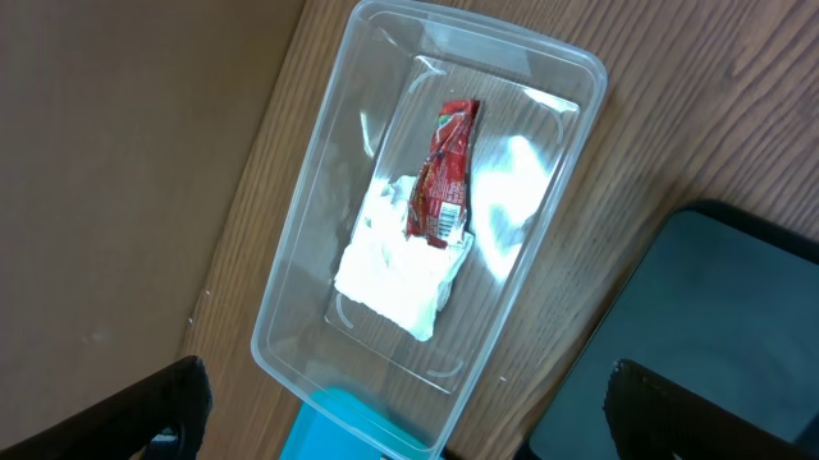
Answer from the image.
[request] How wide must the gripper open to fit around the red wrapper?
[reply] About 41 millimetres.
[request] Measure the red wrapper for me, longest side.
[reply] About 129 millimetres.
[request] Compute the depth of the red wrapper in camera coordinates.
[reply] About 357 millimetres.
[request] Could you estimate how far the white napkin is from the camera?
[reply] About 389 millimetres.
